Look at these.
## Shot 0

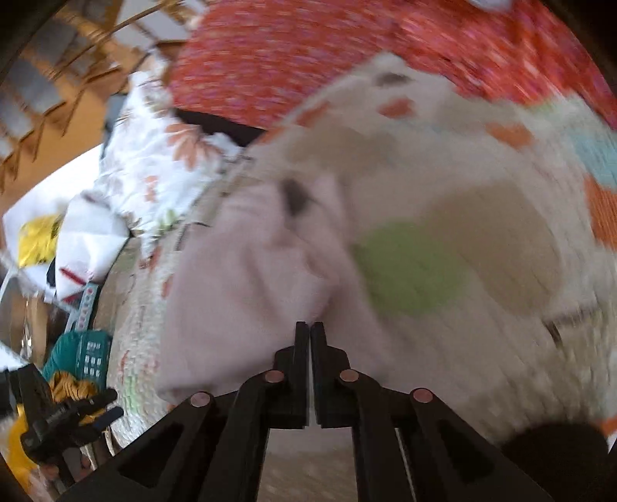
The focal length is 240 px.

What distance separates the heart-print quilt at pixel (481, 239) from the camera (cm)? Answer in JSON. {"estimate_cm": 14.2}
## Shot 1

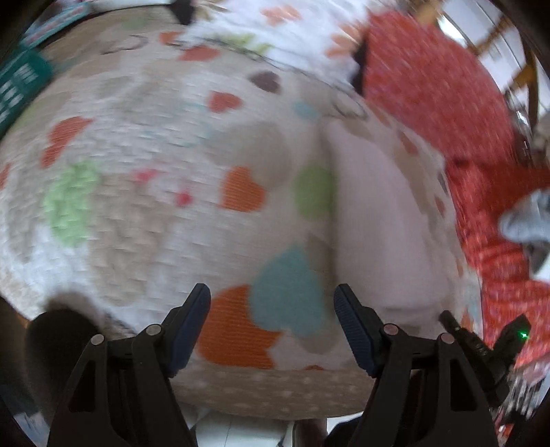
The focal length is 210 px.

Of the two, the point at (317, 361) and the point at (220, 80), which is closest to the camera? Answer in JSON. {"estimate": "point at (317, 361)"}
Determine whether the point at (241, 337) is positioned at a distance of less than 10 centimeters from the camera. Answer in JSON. {"estimate": false}
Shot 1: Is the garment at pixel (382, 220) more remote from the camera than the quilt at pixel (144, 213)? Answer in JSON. {"estimate": true}
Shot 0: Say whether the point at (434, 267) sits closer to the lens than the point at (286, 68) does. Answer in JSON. {"estimate": true}
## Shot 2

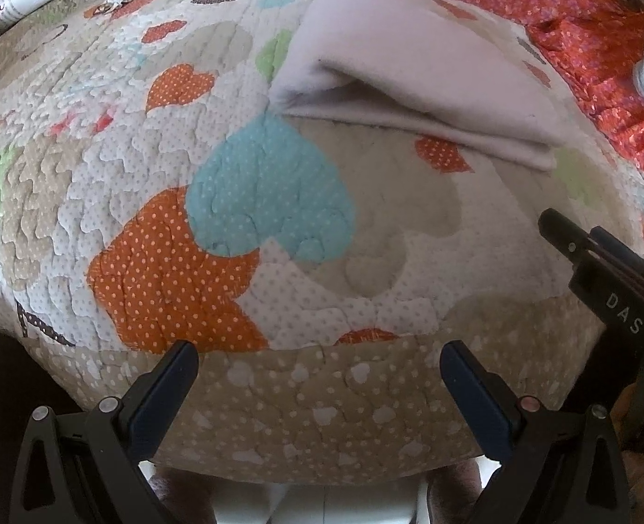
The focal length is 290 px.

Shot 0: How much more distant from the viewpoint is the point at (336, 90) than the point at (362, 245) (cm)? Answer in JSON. {"estimate_cm": 18.8}
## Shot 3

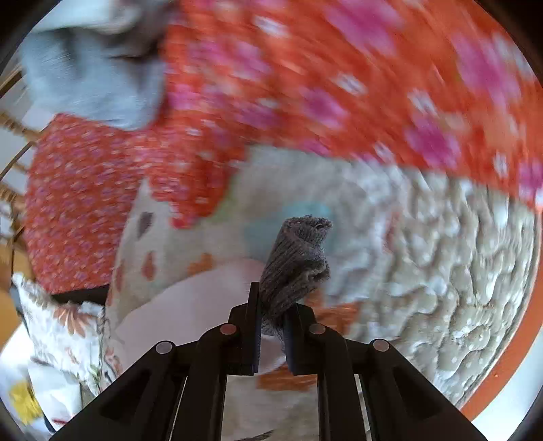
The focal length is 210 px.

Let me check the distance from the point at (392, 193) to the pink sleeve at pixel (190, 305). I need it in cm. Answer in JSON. {"estimate_cm": 24.5}
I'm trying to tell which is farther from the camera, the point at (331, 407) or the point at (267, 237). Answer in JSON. {"estimate": "point at (267, 237)"}
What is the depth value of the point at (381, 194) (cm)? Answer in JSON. {"estimate_cm": 14.3}
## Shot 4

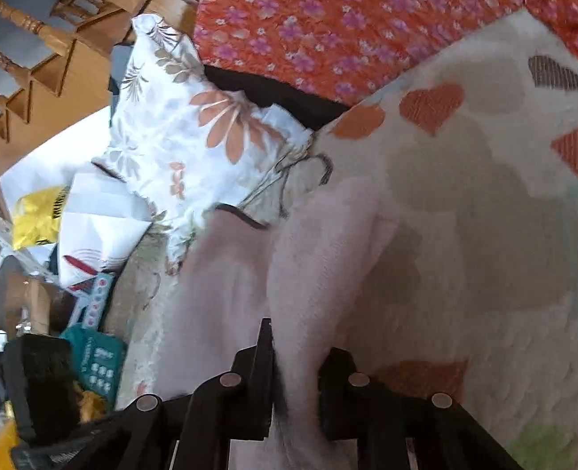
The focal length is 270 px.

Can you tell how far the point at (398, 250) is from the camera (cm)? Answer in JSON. {"estimate_cm": 22.0}
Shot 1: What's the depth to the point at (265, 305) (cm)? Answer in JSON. {"estimate_cm": 19.8}
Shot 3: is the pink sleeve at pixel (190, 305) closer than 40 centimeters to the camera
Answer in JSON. {"estimate": true}
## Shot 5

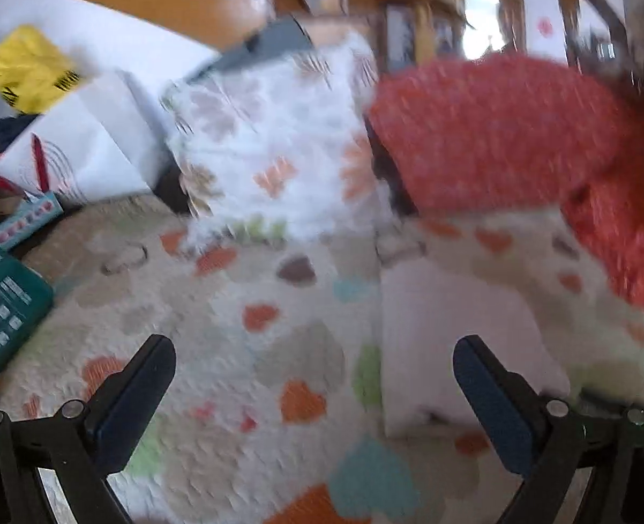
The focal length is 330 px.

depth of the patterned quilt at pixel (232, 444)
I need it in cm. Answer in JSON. {"estimate_cm": 30.5}
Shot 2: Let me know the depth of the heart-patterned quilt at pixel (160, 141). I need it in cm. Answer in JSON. {"estimate_cm": 14.4}
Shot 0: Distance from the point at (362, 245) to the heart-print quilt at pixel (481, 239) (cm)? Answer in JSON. {"estimate_cm": 10.5}
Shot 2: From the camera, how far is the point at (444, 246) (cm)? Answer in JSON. {"estimate_cm": 13.9}
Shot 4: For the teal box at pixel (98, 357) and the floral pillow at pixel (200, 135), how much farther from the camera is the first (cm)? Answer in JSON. {"estimate_cm": 17.9}
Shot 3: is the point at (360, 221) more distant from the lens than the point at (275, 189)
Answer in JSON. {"estimate": false}
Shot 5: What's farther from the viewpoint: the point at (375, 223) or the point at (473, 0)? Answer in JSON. {"estimate": "point at (473, 0)"}
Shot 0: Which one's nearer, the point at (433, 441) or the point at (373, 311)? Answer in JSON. {"estimate": "point at (433, 441)"}
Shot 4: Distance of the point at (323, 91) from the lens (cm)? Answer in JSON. {"estimate_cm": 42.4}
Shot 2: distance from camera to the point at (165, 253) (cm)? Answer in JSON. {"estimate_cm": 12.3}
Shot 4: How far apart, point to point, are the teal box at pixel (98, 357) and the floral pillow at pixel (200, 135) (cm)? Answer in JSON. {"estimate_cm": 68.7}
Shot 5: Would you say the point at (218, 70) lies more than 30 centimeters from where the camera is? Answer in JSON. {"estimate": true}
